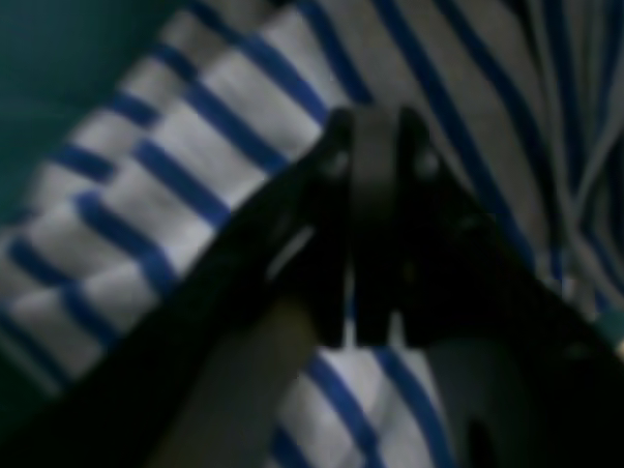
the spot at pixel <10, 375> to the cloth near <364, 54> dist: 146 millimetres
estimated depth of the cloth near <364, 54>: 171 millimetres
distance the spot at pixel <88, 44> to the spot at pixel <435, 35>: 112 millimetres
est. distance the spot at pixel <114, 64> to the spot at pixel <573, 37>: 146 millimetres
closer one (the spot at pixel <88, 44>, the spot at pixel <573, 37>): The spot at pixel <573, 37>
measured depth of the spot at pixel <580, 83>: 163 millimetres
range to the spot at pixel <435, 35>: 172 millimetres
